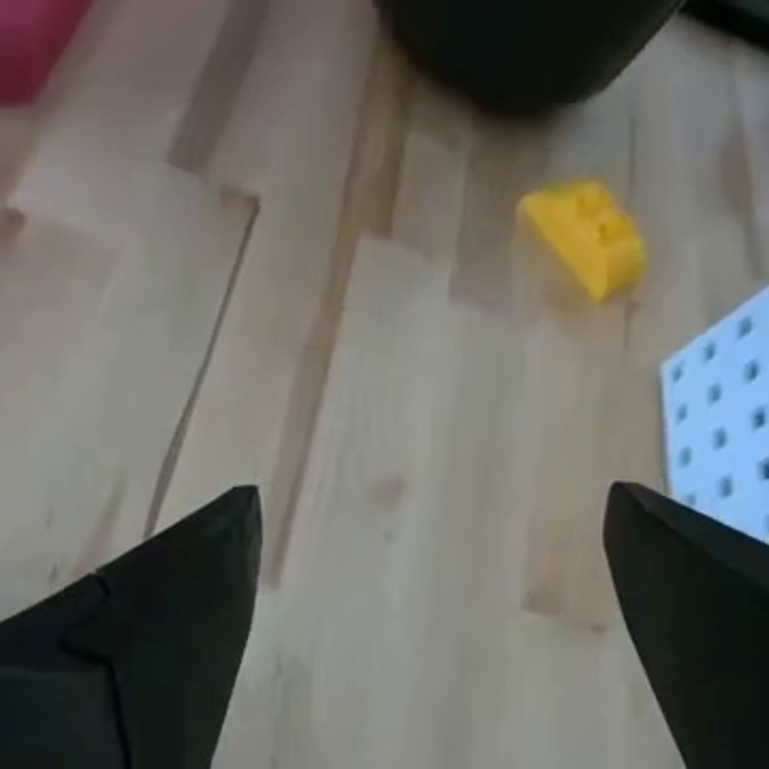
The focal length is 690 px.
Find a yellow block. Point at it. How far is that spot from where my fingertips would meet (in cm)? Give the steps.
Where the fingertips would meet: at (441, 512), depth: about 11.0 cm
Yellow block: at (573, 212), depth: about 32.1 cm
Ahead = object depth - fingertip depth = 32.1 - 11.0 = 21.1 cm
Right of the fingertips: about 8.1 cm
Down from the fingertips: about -10.2 cm
Straight-line distance = sqrt(ahead^2 + right^2 + down^2) = sqrt(21.1^2 + 8.1^2 + (-10.2)^2) = 24.8 cm
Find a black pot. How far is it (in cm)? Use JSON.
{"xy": [526, 54], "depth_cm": 31.5}
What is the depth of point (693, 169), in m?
0.39
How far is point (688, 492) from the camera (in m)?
0.28
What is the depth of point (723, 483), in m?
0.26
